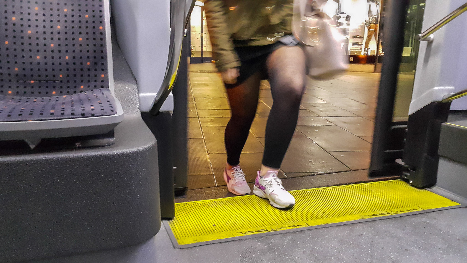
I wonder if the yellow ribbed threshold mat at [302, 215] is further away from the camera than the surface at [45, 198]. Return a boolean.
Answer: True
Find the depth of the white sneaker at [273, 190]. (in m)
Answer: Looks like 1.942 m.
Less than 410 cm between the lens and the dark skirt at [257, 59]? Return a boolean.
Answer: True
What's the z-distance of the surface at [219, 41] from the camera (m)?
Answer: 1.734 m.
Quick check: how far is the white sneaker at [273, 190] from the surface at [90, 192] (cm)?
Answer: approx 93.6 cm
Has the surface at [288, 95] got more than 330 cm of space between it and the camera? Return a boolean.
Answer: False
